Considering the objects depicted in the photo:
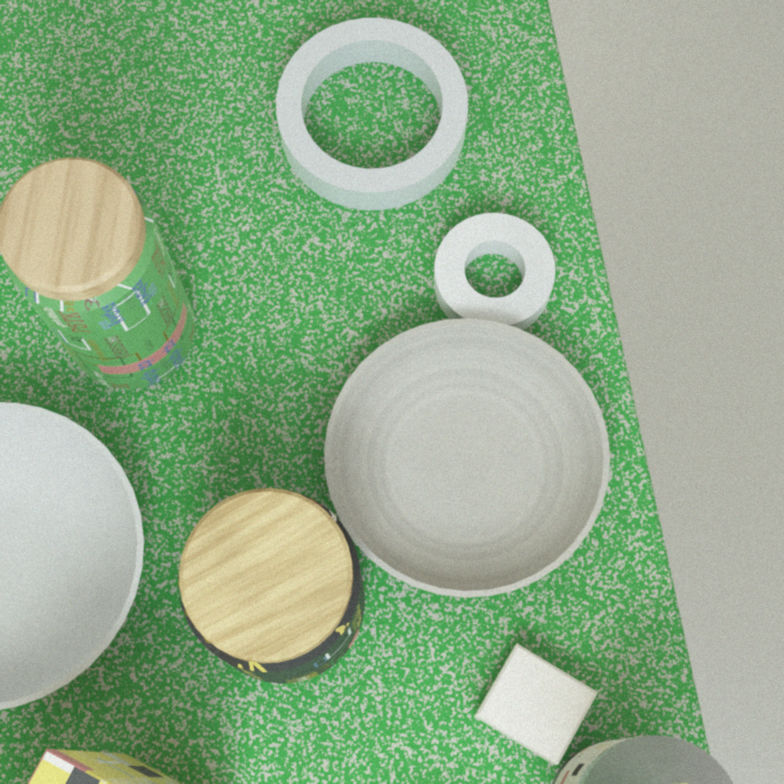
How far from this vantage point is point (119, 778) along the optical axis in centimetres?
54.9

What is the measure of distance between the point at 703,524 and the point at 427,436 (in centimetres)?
72.8

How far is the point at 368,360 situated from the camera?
696mm

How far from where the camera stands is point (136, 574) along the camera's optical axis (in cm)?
65.2

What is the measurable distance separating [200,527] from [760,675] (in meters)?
0.884

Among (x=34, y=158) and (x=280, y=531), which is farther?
(x=34, y=158)

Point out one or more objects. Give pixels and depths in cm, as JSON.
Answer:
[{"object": "block", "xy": [535, 704], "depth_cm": 66.0}]

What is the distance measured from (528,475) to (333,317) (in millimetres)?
133

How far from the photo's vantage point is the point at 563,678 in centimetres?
66.3

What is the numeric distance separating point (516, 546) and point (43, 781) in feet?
0.880

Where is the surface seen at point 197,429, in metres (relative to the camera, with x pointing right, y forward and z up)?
(-0.101, 0.718, -0.019)

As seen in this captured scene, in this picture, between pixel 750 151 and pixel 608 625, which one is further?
pixel 750 151

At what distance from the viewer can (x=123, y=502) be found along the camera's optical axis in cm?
67.5

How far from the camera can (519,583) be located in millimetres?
666

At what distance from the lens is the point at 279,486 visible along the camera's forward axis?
0.710 m

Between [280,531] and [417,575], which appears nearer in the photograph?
[280,531]

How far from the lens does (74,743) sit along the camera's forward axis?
677 mm

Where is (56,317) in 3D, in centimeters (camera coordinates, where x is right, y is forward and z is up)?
(-14.8, 60.9, 3.3)
